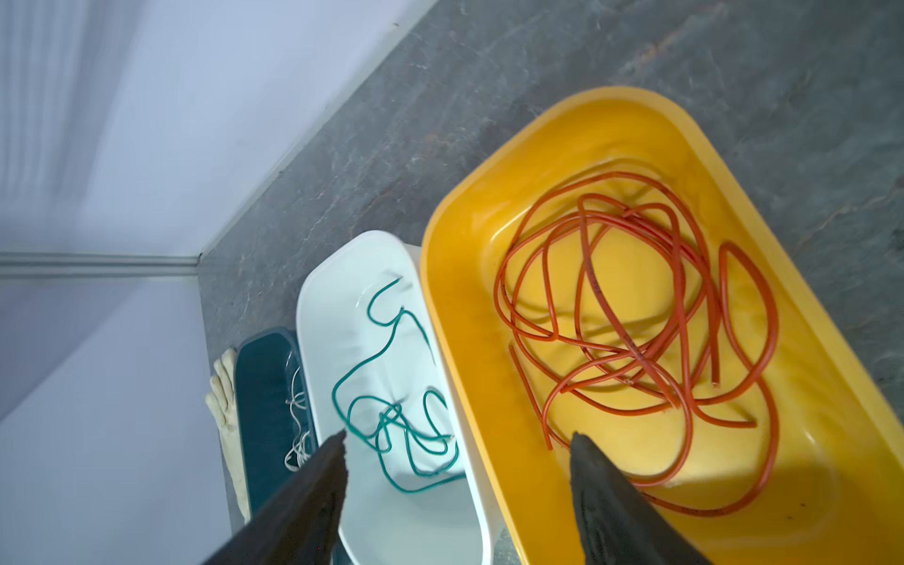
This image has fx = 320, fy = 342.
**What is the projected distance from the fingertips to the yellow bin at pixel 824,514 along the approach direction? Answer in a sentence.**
Along the tool axis, the yellow bin at pixel 824,514 sits beyond the tool tip by 21 millimeters.

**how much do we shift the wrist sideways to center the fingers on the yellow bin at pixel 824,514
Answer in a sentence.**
The off-center distance of the yellow bin at pixel 824,514 from the gripper centerline is 173 millimeters right.

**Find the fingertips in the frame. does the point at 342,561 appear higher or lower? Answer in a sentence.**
The point at 342,561 is lower in the frame.

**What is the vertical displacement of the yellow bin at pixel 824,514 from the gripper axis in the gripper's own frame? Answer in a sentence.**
The up/down move of the end effector in its own frame that lines it up with the yellow bin at pixel 824,514 is 75 millimeters down.

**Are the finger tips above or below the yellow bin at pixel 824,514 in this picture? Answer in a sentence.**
The finger tips appear above the yellow bin at pixel 824,514 in the picture.

